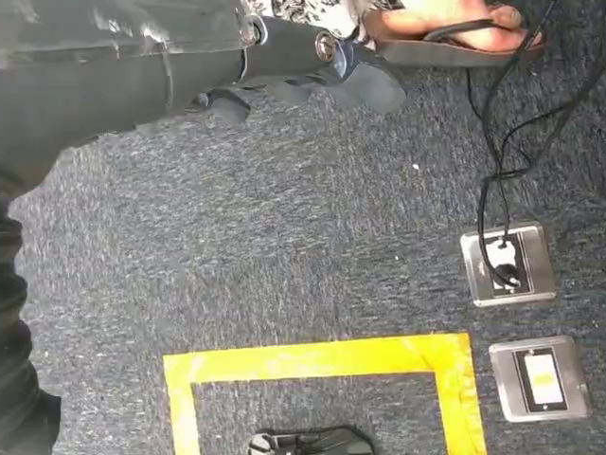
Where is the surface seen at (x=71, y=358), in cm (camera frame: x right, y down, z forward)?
(-52.1, 29.5, 90.5)

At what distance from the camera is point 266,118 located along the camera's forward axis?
739mm

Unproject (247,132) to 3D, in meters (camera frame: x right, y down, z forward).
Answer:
(-0.103, -0.176, 0.752)

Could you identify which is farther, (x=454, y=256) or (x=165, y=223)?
(x=165, y=223)

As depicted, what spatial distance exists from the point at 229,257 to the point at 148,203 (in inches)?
8.61

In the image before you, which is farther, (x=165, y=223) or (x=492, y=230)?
(x=165, y=223)

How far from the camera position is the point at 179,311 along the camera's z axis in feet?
2.63

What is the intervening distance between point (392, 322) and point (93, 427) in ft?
2.32

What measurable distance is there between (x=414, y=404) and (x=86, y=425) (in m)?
0.72

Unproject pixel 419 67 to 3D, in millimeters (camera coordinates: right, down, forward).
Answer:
(188, -257, 649)

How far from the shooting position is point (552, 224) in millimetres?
582

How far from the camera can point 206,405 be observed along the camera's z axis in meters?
0.78

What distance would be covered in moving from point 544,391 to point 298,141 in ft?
1.79

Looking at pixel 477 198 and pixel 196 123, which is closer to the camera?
pixel 477 198

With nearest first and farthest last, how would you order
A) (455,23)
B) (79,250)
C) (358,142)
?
1. (455,23)
2. (358,142)
3. (79,250)

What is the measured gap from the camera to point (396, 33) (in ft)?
1.77

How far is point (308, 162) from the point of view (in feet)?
2.33

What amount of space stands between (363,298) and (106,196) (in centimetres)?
58.6

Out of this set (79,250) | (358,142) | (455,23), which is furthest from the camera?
(79,250)

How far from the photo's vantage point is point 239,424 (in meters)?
0.76

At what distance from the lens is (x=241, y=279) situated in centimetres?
75.3

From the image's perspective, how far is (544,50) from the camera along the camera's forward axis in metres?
0.59

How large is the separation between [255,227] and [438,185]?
327 mm
